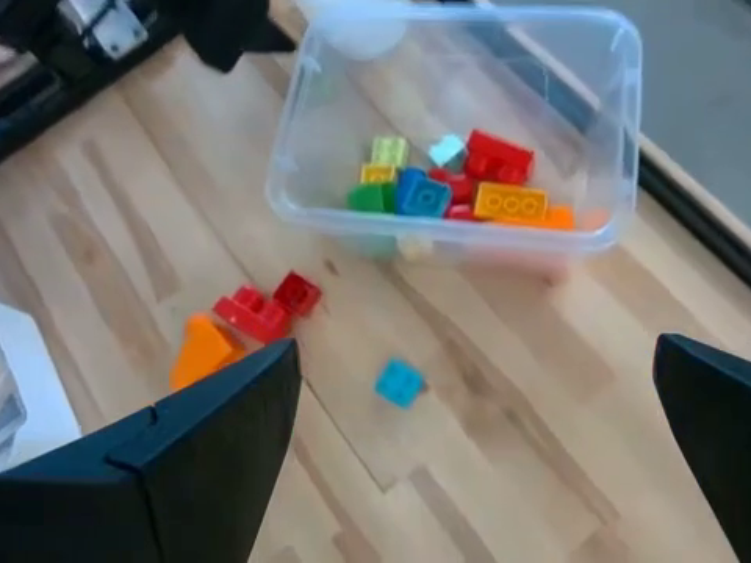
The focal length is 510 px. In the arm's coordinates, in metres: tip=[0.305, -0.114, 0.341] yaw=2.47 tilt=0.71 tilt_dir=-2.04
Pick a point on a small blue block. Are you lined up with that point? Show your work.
Small blue block: pixel (401, 380)
Where the gripper would land if lowered vertically: (523, 434)
Error right in the picture ≈ -0.101 m
Error up in the picture ≈ 0.044 m
Picture right, in the arm's axes = (cos(yaw), sin(yaw)) = (cos(2.47), sin(2.47)) = (-0.783, 0.622)
Picture up, in the arm's axes = (-sin(yaw), cos(yaw)) = (-0.622, -0.783)
Move = error right · picture right + error up · picture up = -0.101 · (-0.783, 0.622) + 0.044 · (-0.622, -0.783) = (0.052, -0.097) m
Goal = tip + move = (0.305, -0.114) + (0.052, -0.097) = (0.357, -0.211) m
Distance to move = √(0.052² + (-0.097)²) = 0.110 m
Lined up (within 0.02 m)? 0.110 ≥ 0.02, so no
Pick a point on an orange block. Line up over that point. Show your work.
Orange block: pixel (210, 351)
Where the gripper would land if lowered vertically: (523, 434)
Error right in the picture ≈ -0.274 m
Error up in the picture ≈ 0.070 m
Picture right, in the arm's axes = (cos(yaw), sin(yaw)) = (cos(2.47), sin(2.47)) = (-0.783, 0.622)
Picture up, in the arm's axes = (-sin(yaw), cos(yaw)) = (-0.622, -0.783)
Move = error right · picture right + error up · picture up = -0.274 · (-0.783, 0.622) + 0.070 · (-0.622, -0.783) = (0.171, -0.225) m
Goal = tip + move = (0.305, -0.114) + (0.171, -0.225) = (0.476, -0.339) m
Distance to move = √(0.171² + (-0.225)²) = 0.283 m
Already lined up (within 0.02 m)? 0.283 ≥ 0.02, so no
